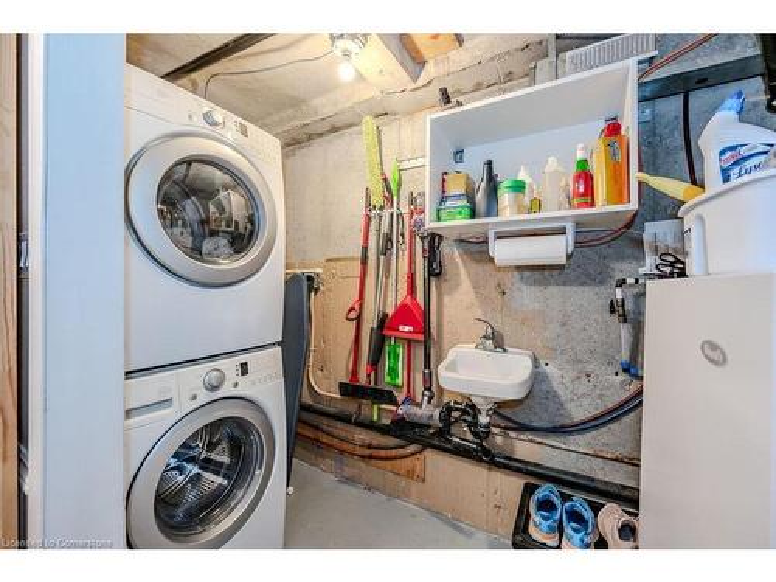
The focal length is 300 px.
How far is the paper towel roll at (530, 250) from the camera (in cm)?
113.4
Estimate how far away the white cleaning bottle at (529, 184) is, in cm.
117.8
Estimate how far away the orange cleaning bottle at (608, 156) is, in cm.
96.8
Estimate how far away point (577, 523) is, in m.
1.08
